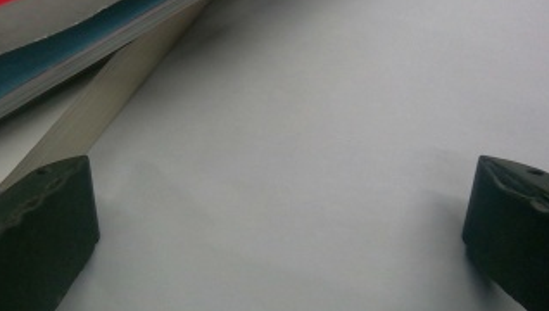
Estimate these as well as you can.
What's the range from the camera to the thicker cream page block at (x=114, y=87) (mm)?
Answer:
103
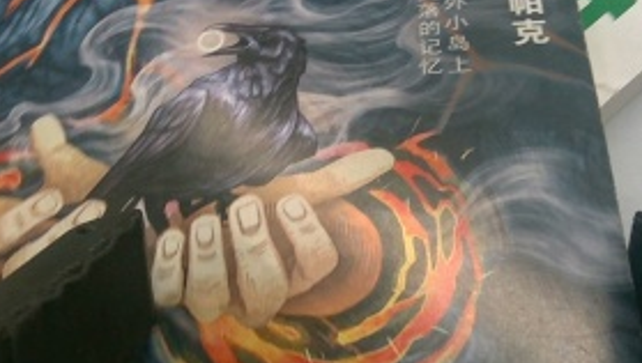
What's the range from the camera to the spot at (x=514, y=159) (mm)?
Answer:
89
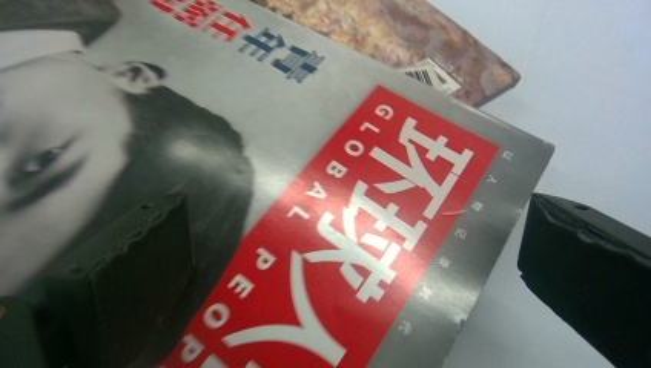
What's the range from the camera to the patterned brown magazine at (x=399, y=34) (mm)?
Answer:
147
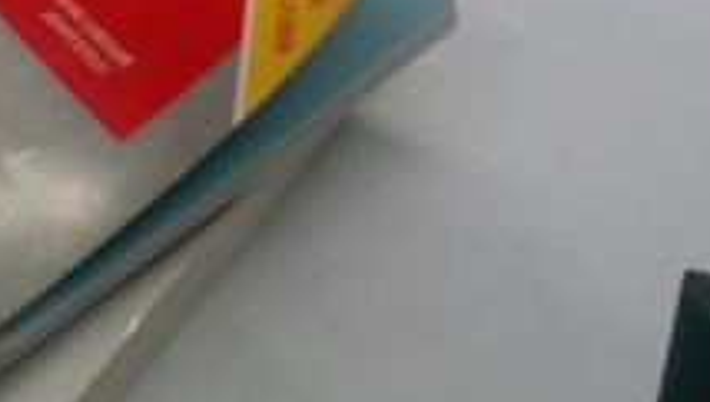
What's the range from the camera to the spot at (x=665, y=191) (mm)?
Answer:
168
